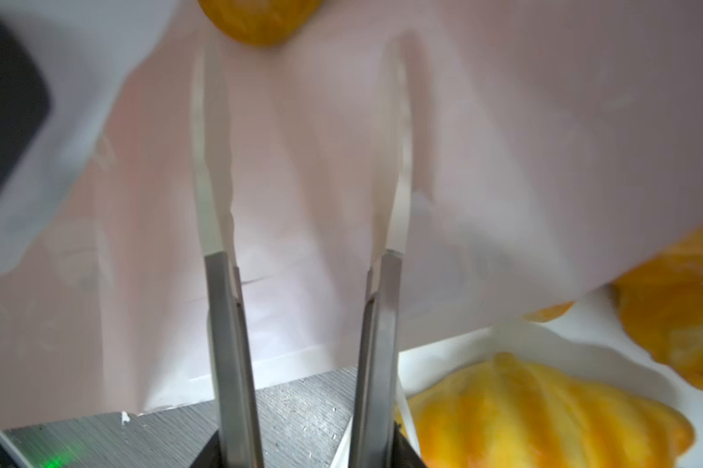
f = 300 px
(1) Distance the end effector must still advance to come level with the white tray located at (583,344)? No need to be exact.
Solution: 0.07 m.
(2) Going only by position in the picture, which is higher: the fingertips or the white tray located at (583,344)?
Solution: The white tray located at (583,344).
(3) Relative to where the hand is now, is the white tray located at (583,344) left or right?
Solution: Right.
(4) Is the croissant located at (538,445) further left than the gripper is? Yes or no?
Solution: No.
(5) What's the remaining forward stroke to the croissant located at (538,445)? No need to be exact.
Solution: 0.02 m.
